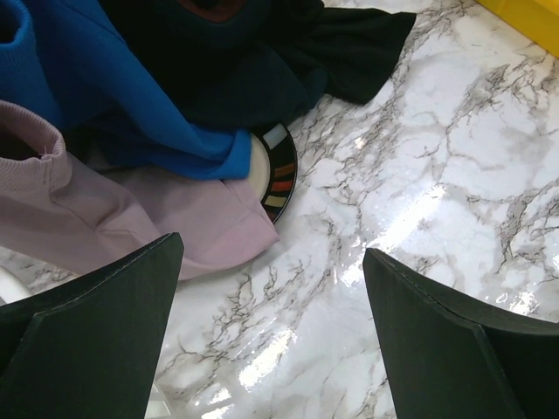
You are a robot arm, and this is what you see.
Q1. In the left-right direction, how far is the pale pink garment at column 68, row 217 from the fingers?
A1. left 160 mm

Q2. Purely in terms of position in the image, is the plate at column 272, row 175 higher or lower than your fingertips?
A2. higher

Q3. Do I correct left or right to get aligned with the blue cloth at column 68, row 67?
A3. left

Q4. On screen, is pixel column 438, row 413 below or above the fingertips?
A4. below

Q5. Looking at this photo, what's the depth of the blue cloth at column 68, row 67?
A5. around 259 mm

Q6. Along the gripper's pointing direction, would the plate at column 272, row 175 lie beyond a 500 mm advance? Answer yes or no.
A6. no

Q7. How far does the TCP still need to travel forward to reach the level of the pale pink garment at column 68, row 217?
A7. around 86 mm

